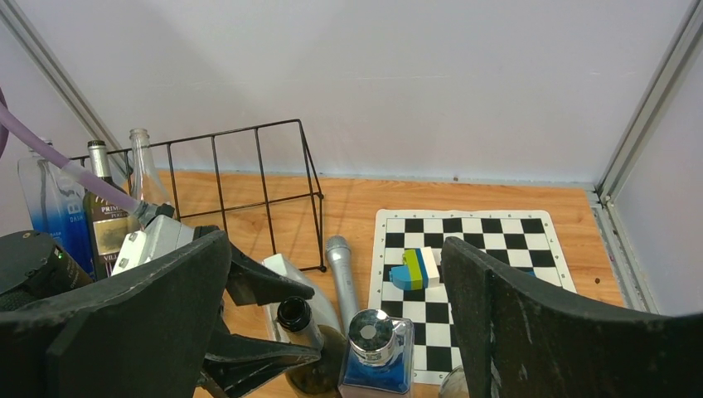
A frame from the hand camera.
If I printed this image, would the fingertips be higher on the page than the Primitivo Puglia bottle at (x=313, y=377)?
yes
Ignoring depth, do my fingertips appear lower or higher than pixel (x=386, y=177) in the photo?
lower
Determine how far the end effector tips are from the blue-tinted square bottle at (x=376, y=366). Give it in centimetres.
16.5
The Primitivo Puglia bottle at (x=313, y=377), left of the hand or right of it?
left
